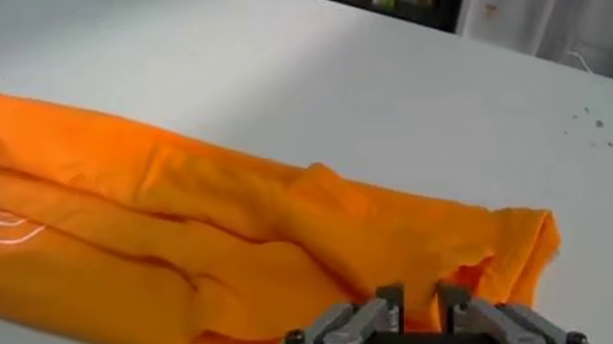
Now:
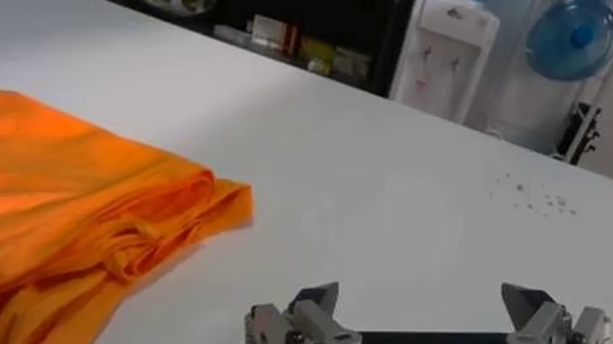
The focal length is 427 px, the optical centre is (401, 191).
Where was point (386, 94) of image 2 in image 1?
[453, 26]
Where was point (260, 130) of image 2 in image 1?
[325, 82]
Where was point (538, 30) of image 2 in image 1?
out of view
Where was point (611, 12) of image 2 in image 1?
out of view
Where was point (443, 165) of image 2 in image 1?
[514, 105]
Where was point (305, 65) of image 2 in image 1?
[369, 0]
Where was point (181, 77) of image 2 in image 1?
[247, 33]
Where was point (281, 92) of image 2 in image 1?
[343, 39]
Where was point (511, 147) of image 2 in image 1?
[590, 78]
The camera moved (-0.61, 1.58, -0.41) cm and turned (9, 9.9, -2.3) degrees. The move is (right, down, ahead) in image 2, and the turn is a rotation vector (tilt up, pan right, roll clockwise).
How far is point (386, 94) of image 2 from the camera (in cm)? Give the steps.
In image 1: (453, 26)
Lens distortion: small
Without the rotation = (453, 26) rotated by (-9, -9.9, 2.3) degrees = (383, 101)
Parallax in y = 101 - 94 = 7 px, too small to triangulate
Estimated depth ~ 166.9 cm
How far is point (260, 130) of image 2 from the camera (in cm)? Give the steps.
In image 1: (325, 82)
Lens distortion: small
Without the rotation = (325, 82) rotated by (-9, -9.9, 2.3) degrees = (252, 144)
Parallax in y = 144 - 130 = 14 px
Pixels from centre = 144 - 191 = -47 px
Depth = (focal length * move down - pixels from centre * move ahead) / parallax = (427 * 1.58 - (-47) * (-0.41)) / 14 = (674.66 - 19.27) / 14 = 655.39 / 14 = 46.8 cm
